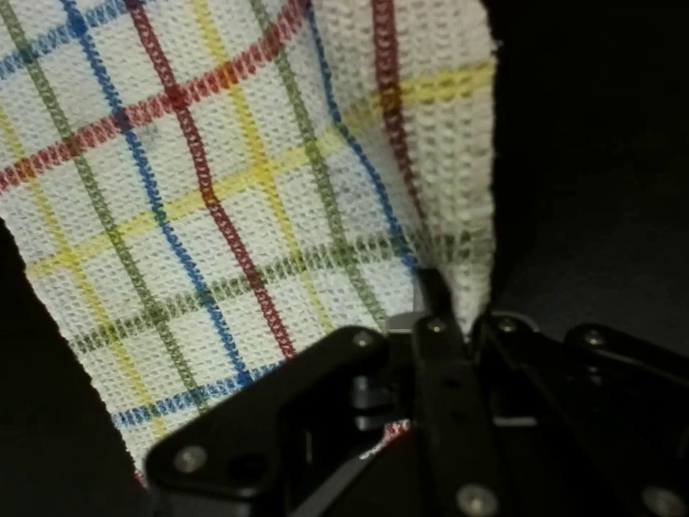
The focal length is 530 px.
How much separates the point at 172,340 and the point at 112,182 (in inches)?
2.81

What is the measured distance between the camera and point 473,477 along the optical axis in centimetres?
7.4

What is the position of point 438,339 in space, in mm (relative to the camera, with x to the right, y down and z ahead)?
(22, 19, 124)

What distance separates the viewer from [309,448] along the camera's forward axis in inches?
4.30

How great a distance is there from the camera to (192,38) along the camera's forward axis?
0.192 m

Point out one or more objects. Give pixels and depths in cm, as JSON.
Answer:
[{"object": "thin whitish woven towel", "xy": [174, 186], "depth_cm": 21.1}]

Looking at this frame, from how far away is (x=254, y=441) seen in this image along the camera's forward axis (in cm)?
9.1

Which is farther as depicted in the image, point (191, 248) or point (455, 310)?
point (191, 248)

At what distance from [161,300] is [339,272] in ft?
0.269

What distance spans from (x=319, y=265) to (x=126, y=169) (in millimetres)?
87

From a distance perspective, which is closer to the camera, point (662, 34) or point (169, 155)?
point (662, 34)

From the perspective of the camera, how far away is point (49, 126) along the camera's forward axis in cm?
21.5

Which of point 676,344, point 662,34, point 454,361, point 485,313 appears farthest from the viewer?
point 676,344

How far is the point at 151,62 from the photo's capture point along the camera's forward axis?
7.76 inches

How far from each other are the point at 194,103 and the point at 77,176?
0.063 m

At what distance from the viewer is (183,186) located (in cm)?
21.0

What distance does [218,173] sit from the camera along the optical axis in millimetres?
205

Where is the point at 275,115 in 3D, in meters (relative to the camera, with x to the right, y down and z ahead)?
(-0.026, -0.053, 0.195)
